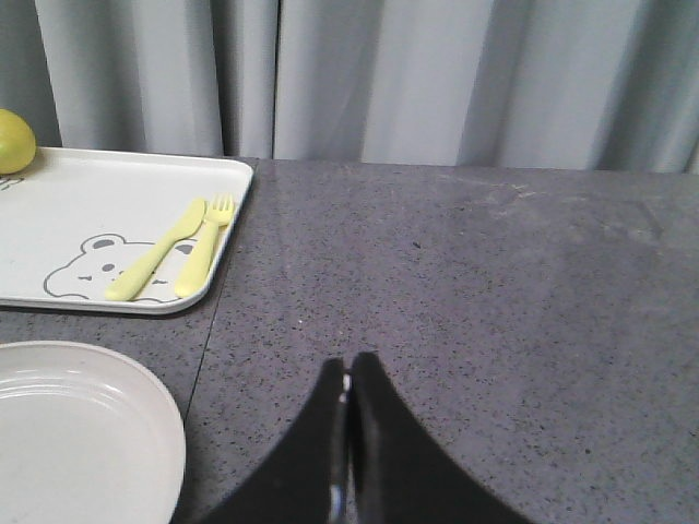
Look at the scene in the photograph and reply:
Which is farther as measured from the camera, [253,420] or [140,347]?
[140,347]

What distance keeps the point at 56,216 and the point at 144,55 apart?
21.7 centimetres

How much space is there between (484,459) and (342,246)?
23.8 cm

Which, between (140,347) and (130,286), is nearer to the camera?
(140,347)

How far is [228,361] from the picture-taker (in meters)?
0.36

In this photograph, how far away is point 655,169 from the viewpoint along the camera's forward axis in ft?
2.30

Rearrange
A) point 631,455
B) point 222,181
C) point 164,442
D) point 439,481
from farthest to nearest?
point 222,181 > point 631,455 > point 164,442 > point 439,481

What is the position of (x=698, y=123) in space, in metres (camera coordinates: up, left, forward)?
(0.154, -0.433, 0.666)

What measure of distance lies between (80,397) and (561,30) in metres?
0.59

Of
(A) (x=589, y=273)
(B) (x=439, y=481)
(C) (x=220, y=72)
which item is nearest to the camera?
(B) (x=439, y=481)

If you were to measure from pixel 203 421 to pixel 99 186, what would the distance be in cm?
33.5

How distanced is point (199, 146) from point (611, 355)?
0.49 m

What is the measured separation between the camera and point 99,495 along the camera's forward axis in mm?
280

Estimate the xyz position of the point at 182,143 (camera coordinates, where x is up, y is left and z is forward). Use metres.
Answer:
(0.128, 0.197, 0.652)

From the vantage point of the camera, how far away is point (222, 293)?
1.395ft

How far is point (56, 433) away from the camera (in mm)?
309

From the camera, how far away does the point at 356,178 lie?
625 millimetres

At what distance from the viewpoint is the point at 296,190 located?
58.9 cm

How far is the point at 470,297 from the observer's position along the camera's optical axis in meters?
0.44

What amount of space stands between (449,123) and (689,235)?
28.2 centimetres

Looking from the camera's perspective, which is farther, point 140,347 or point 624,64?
point 624,64

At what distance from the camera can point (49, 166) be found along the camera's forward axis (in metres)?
0.59

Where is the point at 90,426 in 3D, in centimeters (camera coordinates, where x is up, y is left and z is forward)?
(-10.2, 14.8, 31.3)
